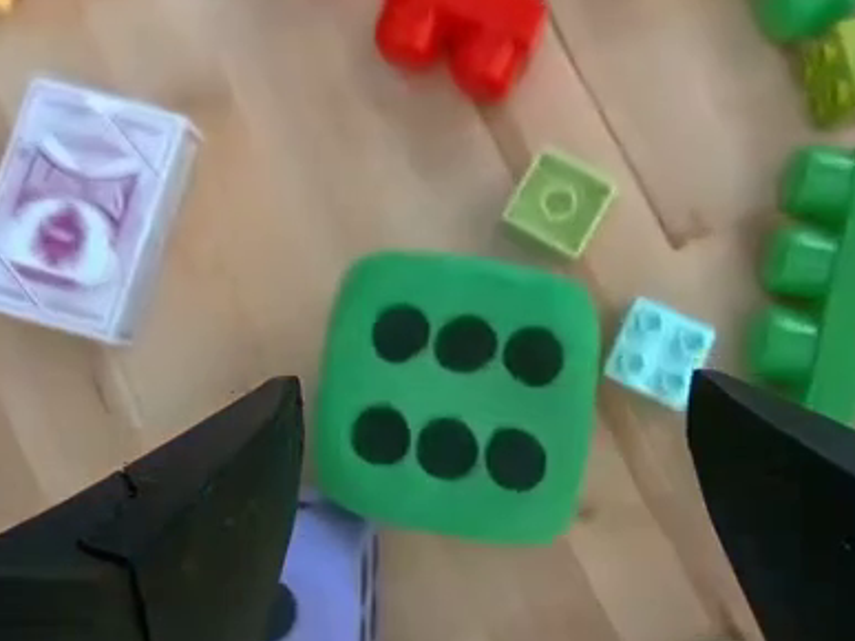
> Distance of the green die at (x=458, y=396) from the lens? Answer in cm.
20.3
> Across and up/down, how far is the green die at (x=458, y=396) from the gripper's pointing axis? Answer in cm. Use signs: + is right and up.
-0.6, -4.3
